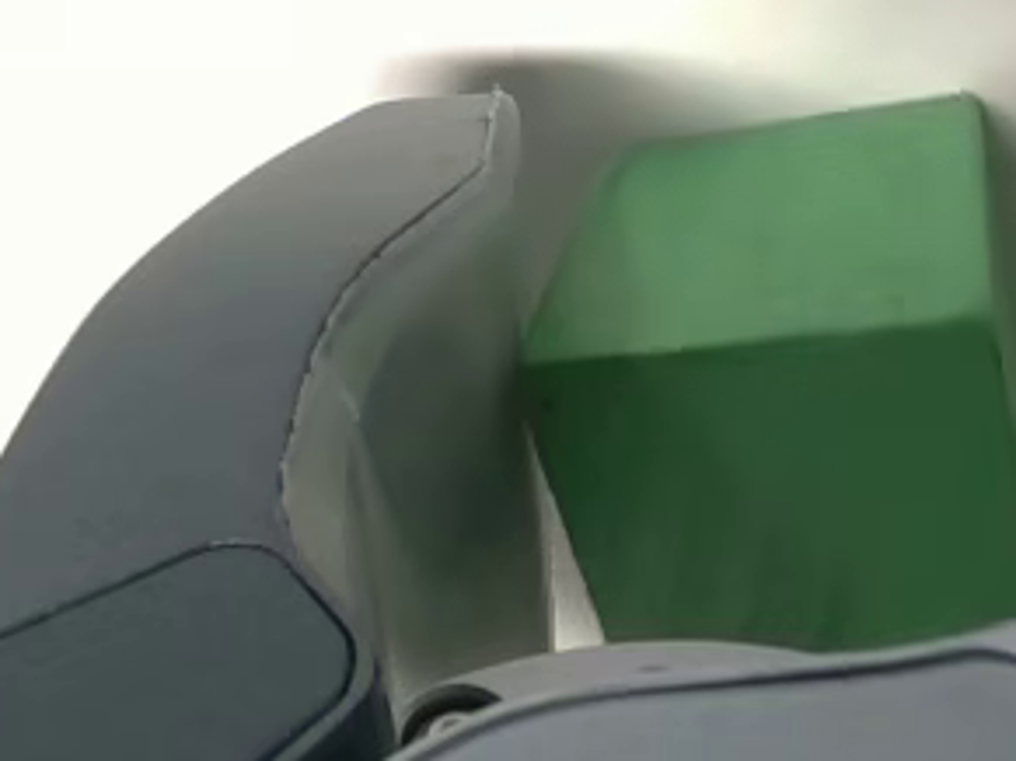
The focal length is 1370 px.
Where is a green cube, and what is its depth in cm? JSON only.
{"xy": [766, 364], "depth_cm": 11.4}
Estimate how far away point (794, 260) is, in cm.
12.1
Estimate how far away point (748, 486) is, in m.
0.12
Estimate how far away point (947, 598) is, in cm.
11.8
